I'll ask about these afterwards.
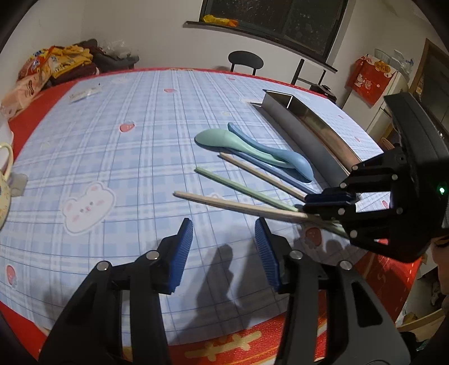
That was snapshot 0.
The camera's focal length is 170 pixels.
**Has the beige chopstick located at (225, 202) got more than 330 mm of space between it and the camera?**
No

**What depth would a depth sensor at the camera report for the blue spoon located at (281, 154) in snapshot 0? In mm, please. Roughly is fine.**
230 mm

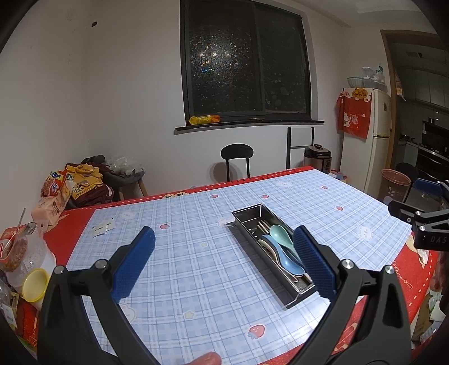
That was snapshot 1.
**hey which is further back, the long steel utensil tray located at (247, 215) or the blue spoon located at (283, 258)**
The long steel utensil tray

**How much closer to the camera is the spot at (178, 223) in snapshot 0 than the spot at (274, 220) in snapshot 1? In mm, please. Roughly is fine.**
277 mm

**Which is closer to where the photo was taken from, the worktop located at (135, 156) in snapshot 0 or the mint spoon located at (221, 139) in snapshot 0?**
The worktop

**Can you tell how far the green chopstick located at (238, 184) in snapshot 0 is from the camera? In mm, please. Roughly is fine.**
195 mm

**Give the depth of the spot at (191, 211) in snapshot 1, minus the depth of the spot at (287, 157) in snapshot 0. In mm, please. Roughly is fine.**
321 mm

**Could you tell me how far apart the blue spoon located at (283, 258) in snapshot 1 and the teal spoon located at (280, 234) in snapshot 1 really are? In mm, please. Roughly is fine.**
72 mm

